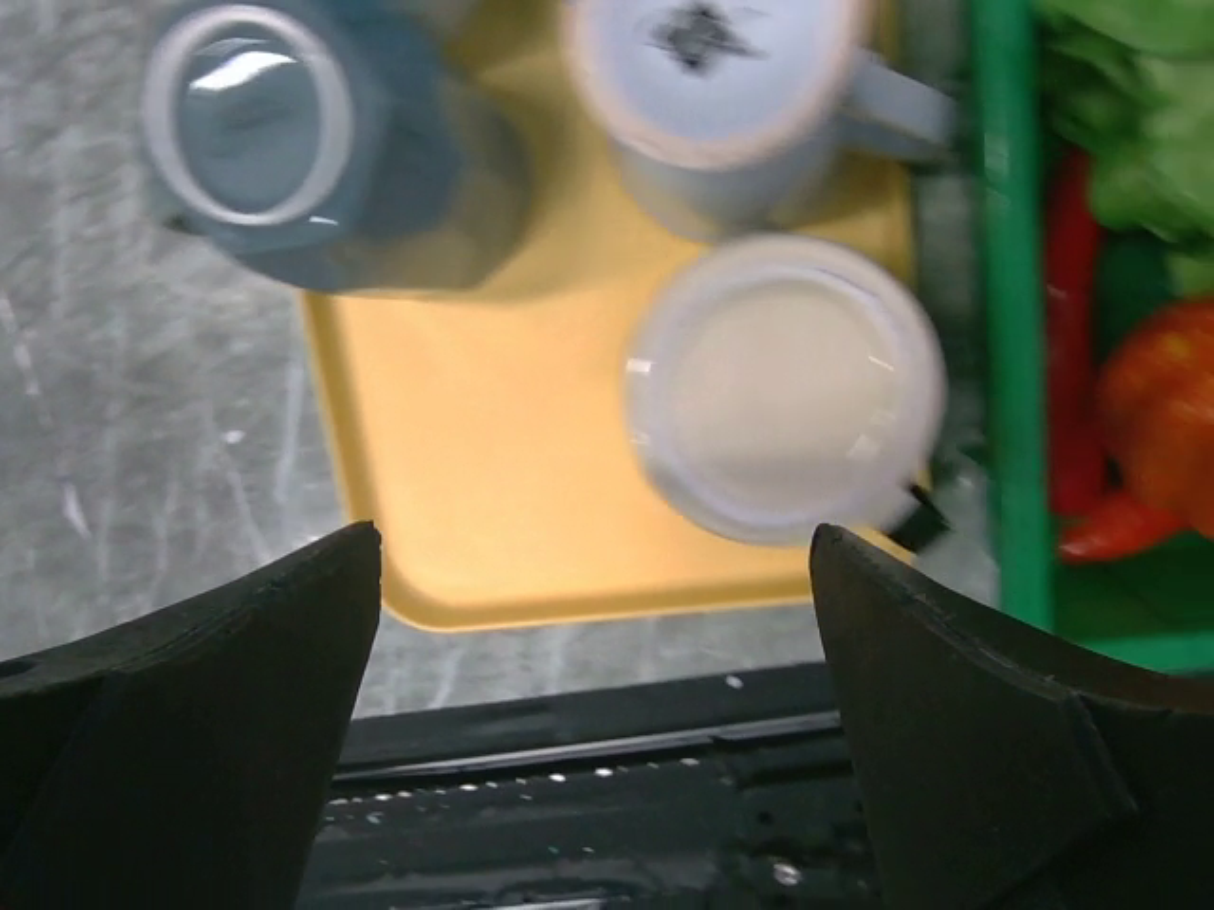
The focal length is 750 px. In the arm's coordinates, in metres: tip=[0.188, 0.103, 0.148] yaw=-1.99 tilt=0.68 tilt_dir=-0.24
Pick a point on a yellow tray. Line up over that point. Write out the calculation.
Yellow tray: at (475, 406)
Where the gripper would land: (633, 478)
Gap right in the picture ≈ -0.074 m
Gap up in the picture ≈ 0.006 m
Picture right, in the arm's axes = (cos(yaw), sin(yaw)) = (cos(-1.99), sin(-1.99)) = (-0.407, -0.913)
Picture up, in the arm's axes = (-sin(yaw), cos(yaw)) = (0.913, -0.407)
Move = gap right × picture right + gap up × picture up = -0.074 × (-0.407, -0.913) + 0.006 × (0.913, -0.407) = (0.036, 0.065) m
Target = tip + move = (0.188, 0.103) + (0.036, 0.065) = (0.224, 0.168) m
Distance to move = √(0.036² + 0.065²) = 0.074 m
Already lined up (within 0.02 m)? 0.074 ≥ 0.02, so no
